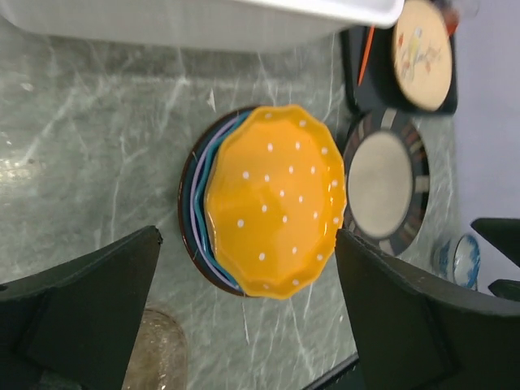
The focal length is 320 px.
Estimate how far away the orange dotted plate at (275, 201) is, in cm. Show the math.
Physical size ~ 18.7 cm
Opposite edges: (275, 107), (275, 297)
Size in pixels = 297 - 107 = 190 px
Distance = focal length * physical size / size in pixels = 320 * 18.7 / 190 = 31.5 cm
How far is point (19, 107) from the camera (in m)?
0.27
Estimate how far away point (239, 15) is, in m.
0.25
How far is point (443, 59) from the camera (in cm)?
63.7
